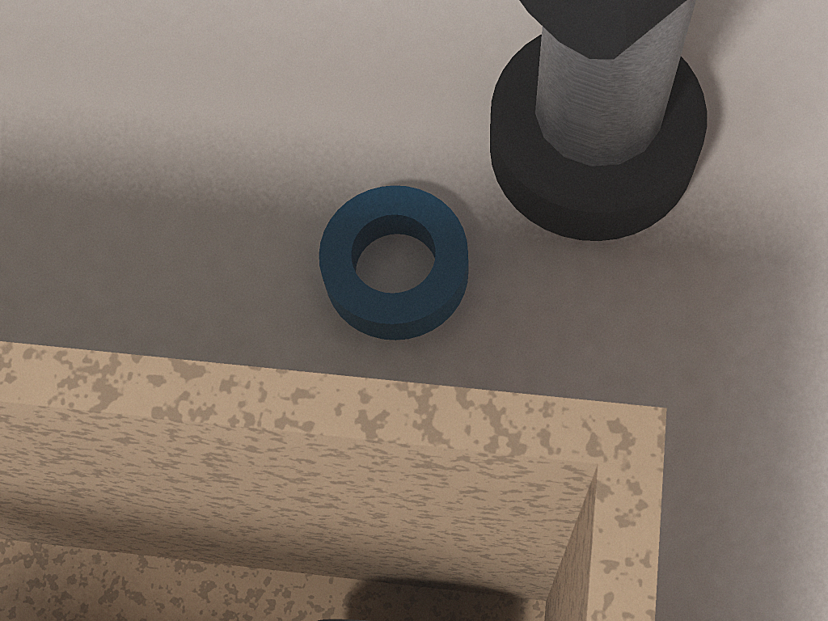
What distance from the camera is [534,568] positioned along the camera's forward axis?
1.285ft

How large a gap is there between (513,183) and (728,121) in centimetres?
9.8

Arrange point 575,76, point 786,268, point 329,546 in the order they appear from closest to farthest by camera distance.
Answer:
point 329,546, point 575,76, point 786,268

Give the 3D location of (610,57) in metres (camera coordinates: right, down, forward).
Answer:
(0.056, -0.073, 0.372)

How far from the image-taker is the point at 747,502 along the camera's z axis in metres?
0.472

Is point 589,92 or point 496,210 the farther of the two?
point 496,210

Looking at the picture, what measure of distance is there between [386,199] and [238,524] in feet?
0.536

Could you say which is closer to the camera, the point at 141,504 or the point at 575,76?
the point at 141,504

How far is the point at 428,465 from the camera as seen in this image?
10.85 inches

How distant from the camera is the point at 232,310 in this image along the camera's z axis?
506mm

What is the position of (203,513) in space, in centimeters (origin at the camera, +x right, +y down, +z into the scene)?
(-6.0, 5.8, 36.8)

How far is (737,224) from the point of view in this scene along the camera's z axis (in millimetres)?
508

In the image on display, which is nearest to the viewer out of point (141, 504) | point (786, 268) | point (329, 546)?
point (141, 504)

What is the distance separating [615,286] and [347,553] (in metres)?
0.161

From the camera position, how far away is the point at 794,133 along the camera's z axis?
520mm

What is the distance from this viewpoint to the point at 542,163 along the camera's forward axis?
18.99 inches

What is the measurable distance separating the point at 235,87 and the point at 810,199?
0.237 m

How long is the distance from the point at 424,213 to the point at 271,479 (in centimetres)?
20.4

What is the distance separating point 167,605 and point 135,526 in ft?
0.225

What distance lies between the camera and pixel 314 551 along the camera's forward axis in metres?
0.412

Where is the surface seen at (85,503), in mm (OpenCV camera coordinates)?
(-96, 56, 377)

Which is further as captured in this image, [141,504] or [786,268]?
[786,268]

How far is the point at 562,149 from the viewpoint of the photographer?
479 mm
